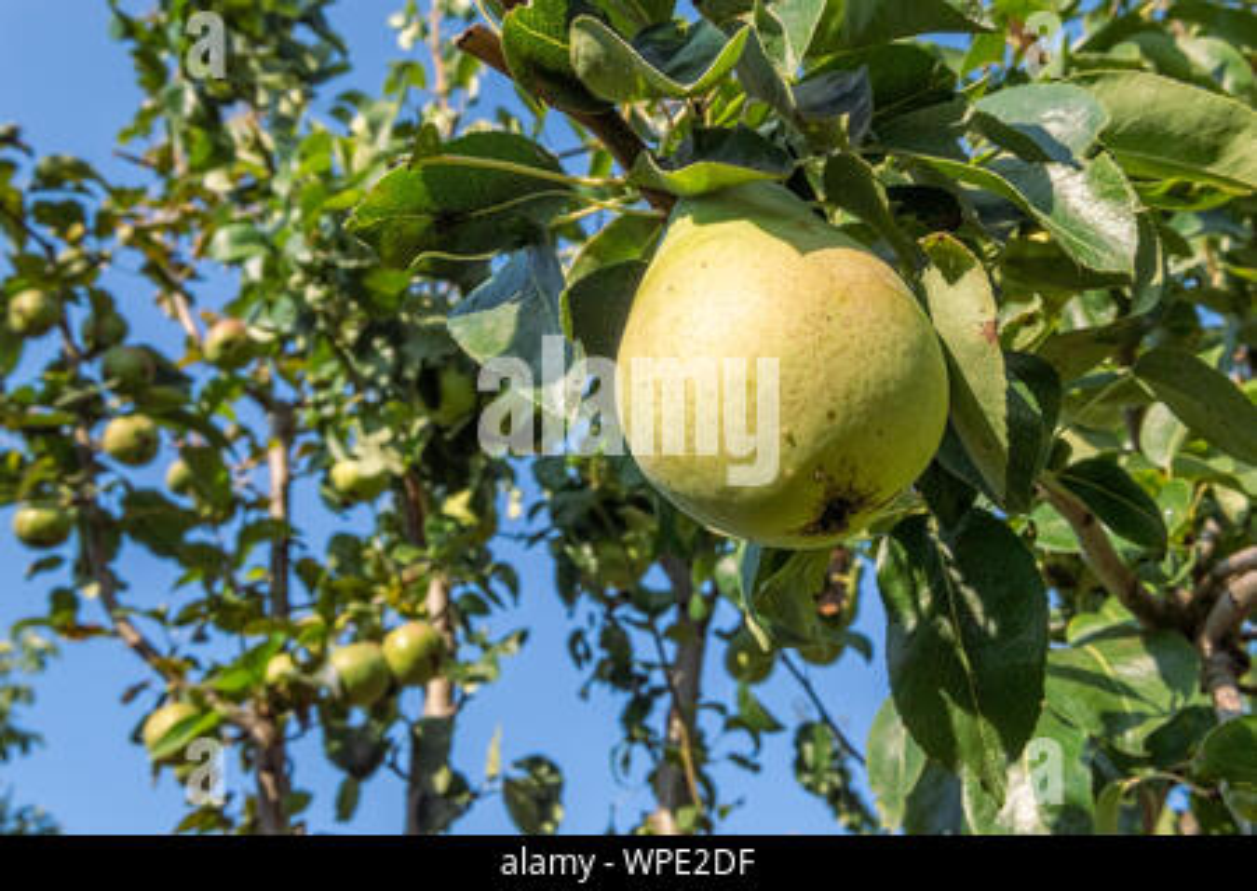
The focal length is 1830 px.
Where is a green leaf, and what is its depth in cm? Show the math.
Location: (965, 641)
Endpoints: (951, 534), (998, 800)
Apparent size = sqrt((998 - 951)^2 + (800 - 534)^2) = 270 px
Physical size: about 7.4 cm
Depth = focal length * physical size / apparent size = 1830 * 7.4 / 270 = 50.2 cm
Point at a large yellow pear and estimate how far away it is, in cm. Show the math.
Location: (819, 358)
Endpoints: (699, 199), (850, 532)
Apparent size = sqrt((850 - 699)^2 + (532 - 199)^2) = 366 px
Physical size: about 9.0 cm
Depth = focal length * physical size / apparent size = 1830 * 9.0 / 366 = 45.0 cm
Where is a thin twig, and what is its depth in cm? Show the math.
Location: (819, 708)
Endpoints: (783, 654), (861, 763)
Apparent size = sqrt((861 - 783)^2 + (763 - 654)^2) = 134 px
Physical size: about 6.0 cm
Depth = focal length * physical size / apparent size = 1830 * 6.0 / 134 = 81.9 cm
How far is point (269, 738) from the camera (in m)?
0.876
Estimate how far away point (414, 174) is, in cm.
49.1
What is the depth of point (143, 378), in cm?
97.8
